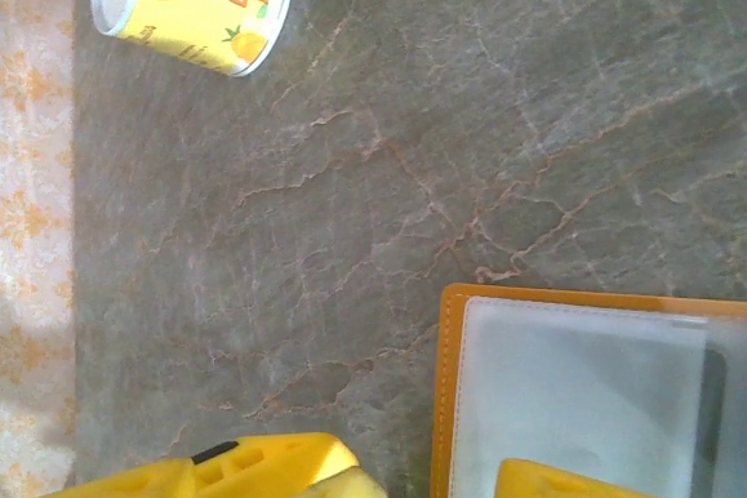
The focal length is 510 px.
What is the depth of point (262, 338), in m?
0.24
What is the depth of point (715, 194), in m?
0.11
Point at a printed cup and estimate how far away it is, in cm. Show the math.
Location: (192, 19)
Endpoints: (101, 32), (279, 32)
Size in pixels = 279 − 101 = 178 px
True size ≈ 7.6 cm
Depth = focal length × true size ÷ size in pixels = 510 × 7.6 ÷ 178 = 21.8 cm
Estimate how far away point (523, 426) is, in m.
0.13
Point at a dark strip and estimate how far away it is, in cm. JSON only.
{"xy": [708, 421], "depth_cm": 9.9}
